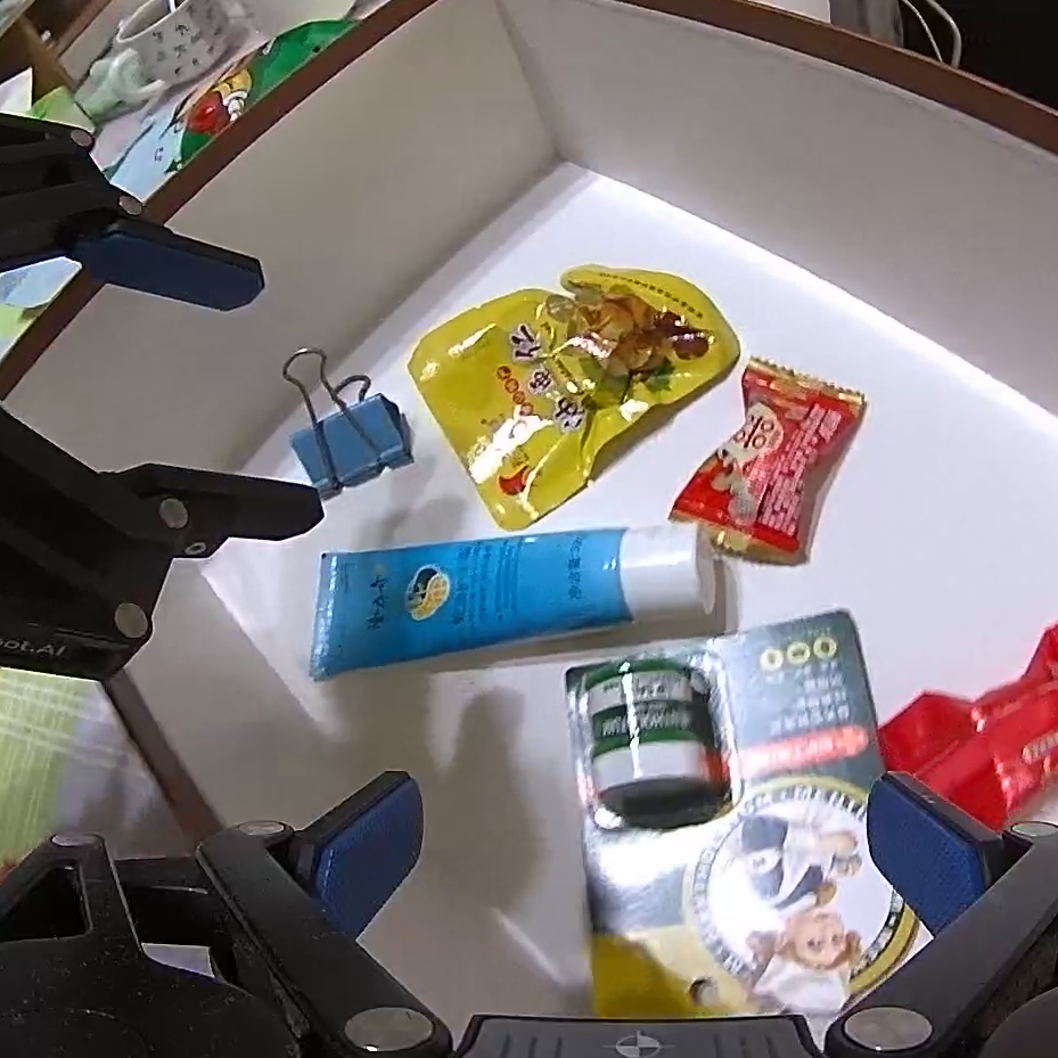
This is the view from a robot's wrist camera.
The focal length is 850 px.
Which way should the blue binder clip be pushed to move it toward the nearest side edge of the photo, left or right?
left
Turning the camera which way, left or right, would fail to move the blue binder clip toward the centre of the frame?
right
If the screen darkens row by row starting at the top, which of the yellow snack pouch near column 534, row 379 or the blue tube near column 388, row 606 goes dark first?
the yellow snack pouch
